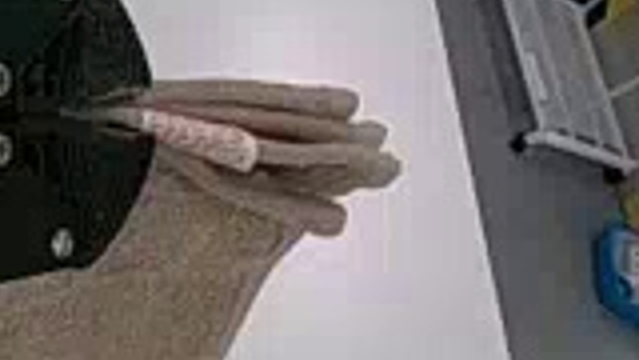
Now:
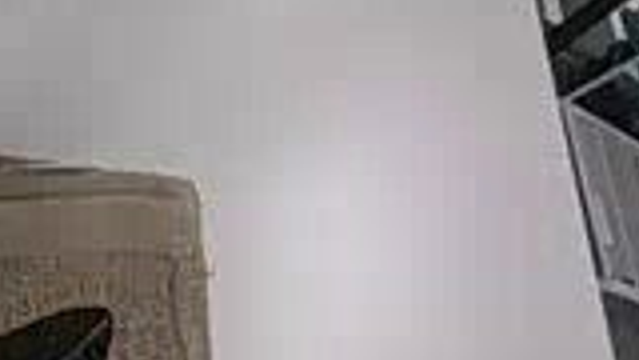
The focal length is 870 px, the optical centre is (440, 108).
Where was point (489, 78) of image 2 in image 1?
out of view
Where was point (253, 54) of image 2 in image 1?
out of view
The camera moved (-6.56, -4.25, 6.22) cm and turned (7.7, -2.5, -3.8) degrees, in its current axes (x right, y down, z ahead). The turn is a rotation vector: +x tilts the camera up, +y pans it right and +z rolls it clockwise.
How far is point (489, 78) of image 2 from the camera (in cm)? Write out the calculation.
In image 1: out of view, so can't triangulate
Depth ≈ 57.0 cm
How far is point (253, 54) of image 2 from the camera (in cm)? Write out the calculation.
In image 1: out of view, so can't triangulate
Depth ≈ 42.7 cm
